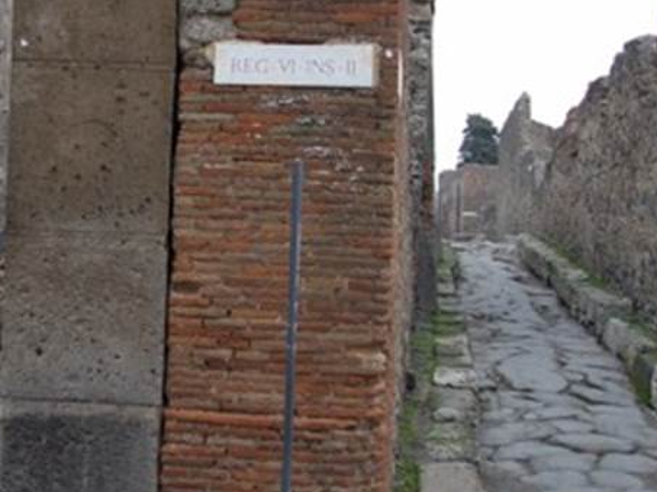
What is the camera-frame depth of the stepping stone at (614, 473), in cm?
750.4
